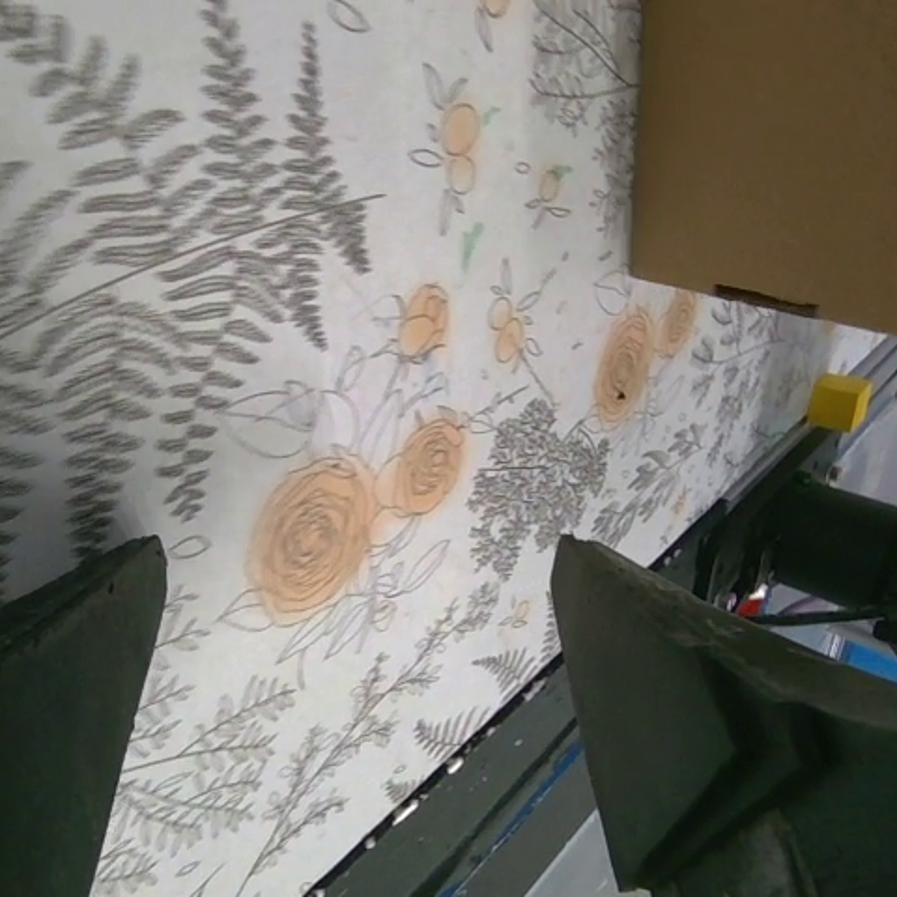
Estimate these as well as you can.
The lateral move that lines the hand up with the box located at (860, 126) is 122mm to the right.
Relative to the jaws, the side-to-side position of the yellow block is 285mm to the right.
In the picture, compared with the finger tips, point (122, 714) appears lower.
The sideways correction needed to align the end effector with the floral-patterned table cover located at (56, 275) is 45mm to the left.
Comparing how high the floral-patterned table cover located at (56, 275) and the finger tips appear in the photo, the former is higher.
